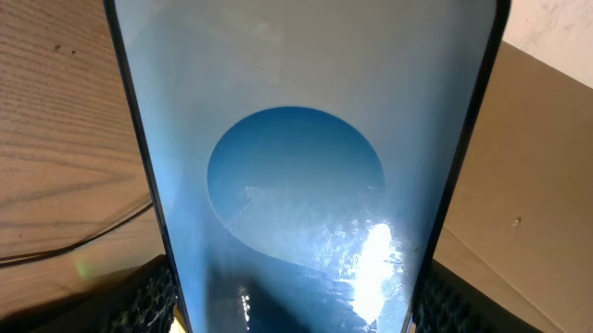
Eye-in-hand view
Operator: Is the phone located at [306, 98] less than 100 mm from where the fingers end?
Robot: Yes
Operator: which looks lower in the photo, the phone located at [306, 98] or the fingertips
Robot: The fingertips
